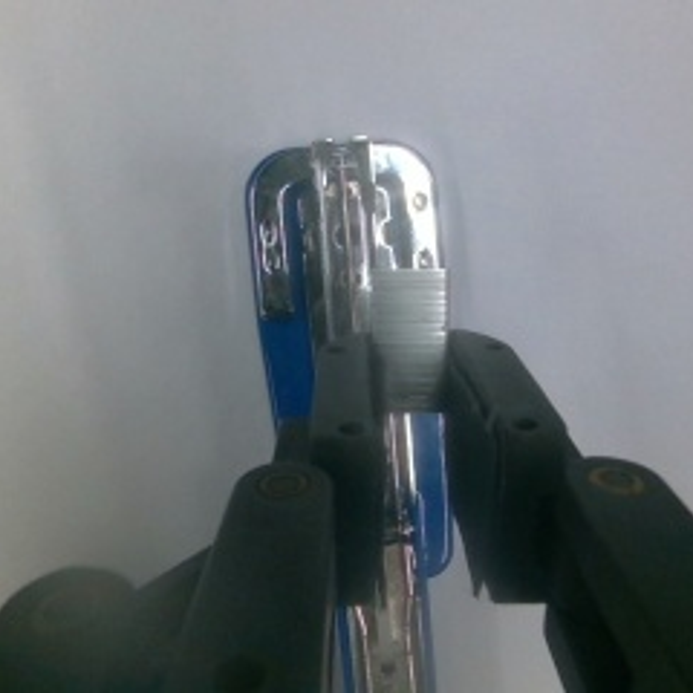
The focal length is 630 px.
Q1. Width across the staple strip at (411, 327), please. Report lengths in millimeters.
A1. about 12 mm

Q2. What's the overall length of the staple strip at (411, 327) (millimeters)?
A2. about 24 mm

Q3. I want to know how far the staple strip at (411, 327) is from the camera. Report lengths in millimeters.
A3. about 105 mm

